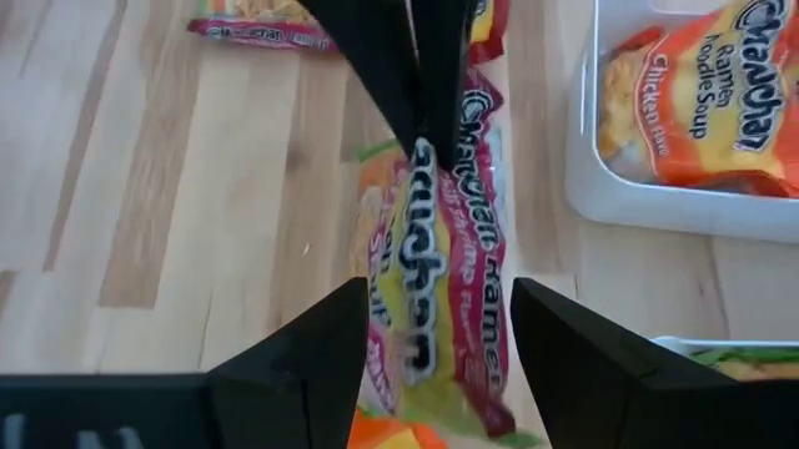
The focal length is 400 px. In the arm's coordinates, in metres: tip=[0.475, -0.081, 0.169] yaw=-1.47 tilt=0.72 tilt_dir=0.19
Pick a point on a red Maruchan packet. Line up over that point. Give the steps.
Red Maruchan packet: pixel (428, 242)
Spot straight below the gripper: (443, 296)
Gap right in the image ~ -0.004 m
Gap up in the image ~ 0.013 m
Image right, in the arm's axes = (cos(yaw), sin(yaw)) = (cos(-1.47), sin(-1.47)) = (0.101, -0.995)
Image up, in the arm's axes = (-sin(yaw), cos(yaw)) = (0.995, 0.101)
Move = gap right * image right + gap up * image up = -0.004 * (0.101, -0.995) + 0.013 * (0.995, 0.101) = (0.013, 0.005) m
Target = tip + move = (0.475, -0.081) + (0.013, 0.005) = (0.488, -0.076) m
Distance to move = sqrt(0.013**2 + 0.005**2) = 0.014 m
Lined up to begin with (within 0.02 m)? 0.014 < 0.02, so yes
